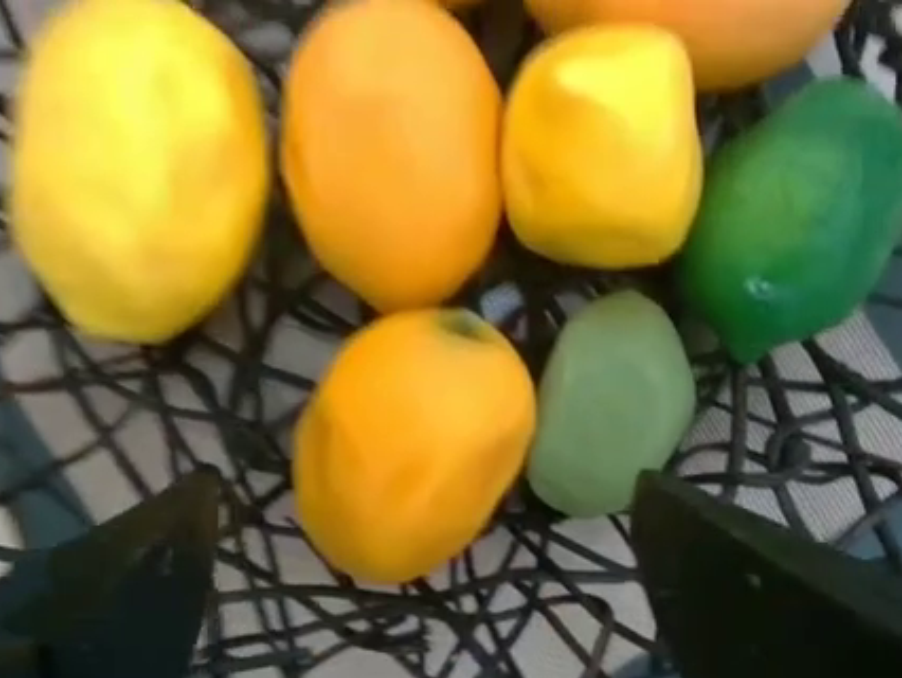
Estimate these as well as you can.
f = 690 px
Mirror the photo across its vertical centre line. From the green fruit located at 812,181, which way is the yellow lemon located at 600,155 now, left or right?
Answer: Right.
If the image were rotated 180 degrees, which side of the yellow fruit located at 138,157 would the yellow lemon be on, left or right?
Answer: Left.
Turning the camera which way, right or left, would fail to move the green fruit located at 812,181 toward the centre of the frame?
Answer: Left.
